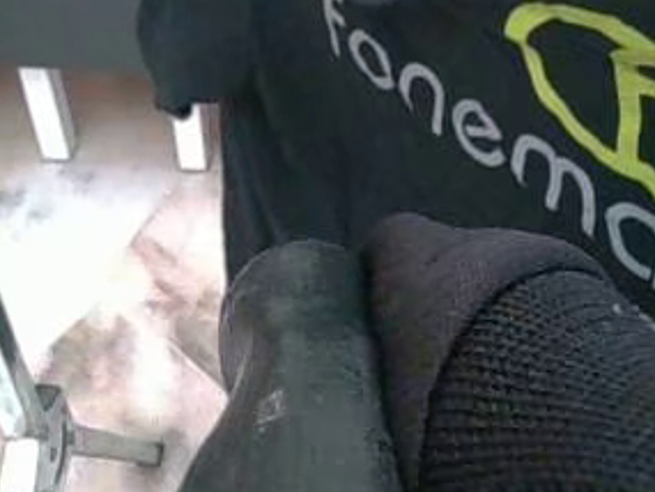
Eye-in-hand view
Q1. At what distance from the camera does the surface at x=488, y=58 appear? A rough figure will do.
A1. Looks like 29 centimetres.

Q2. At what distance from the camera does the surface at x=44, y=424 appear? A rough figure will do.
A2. Looks like 61 centimetres.

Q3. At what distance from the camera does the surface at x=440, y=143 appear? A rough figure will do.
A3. Looks like 35 centimetres.

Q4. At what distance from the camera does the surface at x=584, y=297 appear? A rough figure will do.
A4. Looks like 7 centimetres.

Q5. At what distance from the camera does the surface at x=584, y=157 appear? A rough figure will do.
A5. Looks like 28 centimetres.

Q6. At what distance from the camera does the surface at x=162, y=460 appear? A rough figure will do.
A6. Looks like 95 centimetres.

